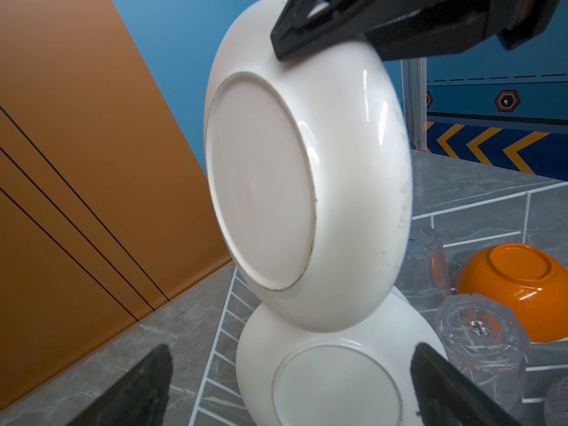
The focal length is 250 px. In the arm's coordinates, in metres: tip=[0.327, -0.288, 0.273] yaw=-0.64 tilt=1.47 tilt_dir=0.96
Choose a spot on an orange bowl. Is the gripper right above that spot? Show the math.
Orange bowl: pixel (514, 273)
Where the gripper would land: below the picture
Gap right in the picture ≈ 0.210 m
Gap up in the picture ≈ 0.143 m
Picture right, in the arm's axes = (cos(yaw), sin(yaw)) = (cos(-0.64), sin(-0.64)) = (0.802, -0.597)
Picture up, in the arm's axes = (-sin(yaw), cos(yaw)) = (0.597, 0.802)
Move = gap right * picture right + gap up * picture up = 0.210 * (0.802, -0.597) + 0.143 * (0.597, 0.802) = (0.254, -0.011) m
New position = tip + move = (0.327, -0.288) + (0.254, -0.011) = (0.581, -0.299) m
Distance to move = sqrt(0.254^2 + (-0.011)^2) = 0.254 m
Lined up (within 0.02 m)? 0.254 >= 0.02, so no
